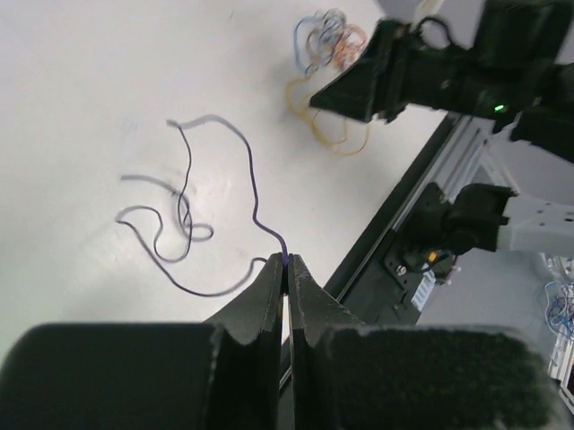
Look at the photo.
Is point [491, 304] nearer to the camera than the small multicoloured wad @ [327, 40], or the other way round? The small multicoloured wad @ [327, 40].
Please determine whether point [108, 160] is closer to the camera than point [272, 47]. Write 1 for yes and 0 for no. 1
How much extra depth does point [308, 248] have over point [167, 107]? Approx. 0.074 metres.
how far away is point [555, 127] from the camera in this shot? Approx. 0.297 metres.
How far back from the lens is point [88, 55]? Approx. 0.363 metres.
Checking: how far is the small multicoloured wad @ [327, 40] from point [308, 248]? Approx. 0.325 metres.
